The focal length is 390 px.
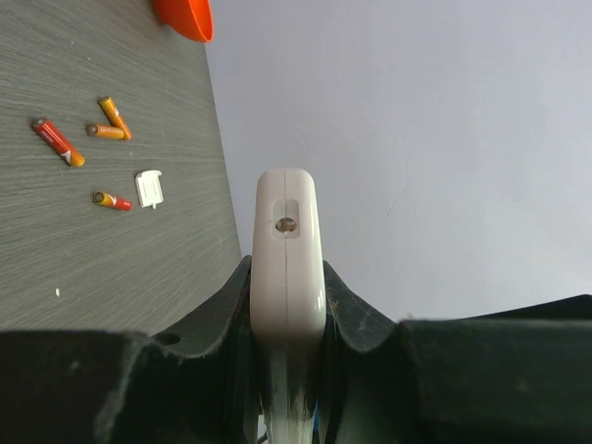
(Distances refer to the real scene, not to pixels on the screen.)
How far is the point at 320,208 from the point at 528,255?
0.435 meters

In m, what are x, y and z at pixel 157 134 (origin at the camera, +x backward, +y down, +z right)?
(-0.452, -0.103, -0.164)

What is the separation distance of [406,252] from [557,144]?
1.192 ft

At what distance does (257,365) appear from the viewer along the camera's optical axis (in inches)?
3.55

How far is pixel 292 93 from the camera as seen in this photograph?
765 millimetres

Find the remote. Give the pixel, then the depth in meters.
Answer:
(289, 247), 0.091 meters

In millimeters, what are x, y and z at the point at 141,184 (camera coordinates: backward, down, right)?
(-388, -38, -156)

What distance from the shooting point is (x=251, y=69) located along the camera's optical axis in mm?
764

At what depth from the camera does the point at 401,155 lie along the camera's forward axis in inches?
30.32

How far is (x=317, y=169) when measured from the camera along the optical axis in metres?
0.780

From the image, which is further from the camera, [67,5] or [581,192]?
[581,192]

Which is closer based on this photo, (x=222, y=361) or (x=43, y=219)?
(x=222, y=361)

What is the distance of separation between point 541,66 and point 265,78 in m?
0.540

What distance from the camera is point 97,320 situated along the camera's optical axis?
0.291 metres

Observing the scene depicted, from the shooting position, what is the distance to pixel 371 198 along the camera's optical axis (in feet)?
2.569

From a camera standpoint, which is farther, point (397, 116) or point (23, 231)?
point (397, 116)

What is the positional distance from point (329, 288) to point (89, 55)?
1.101ft

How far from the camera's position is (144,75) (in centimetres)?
43.9
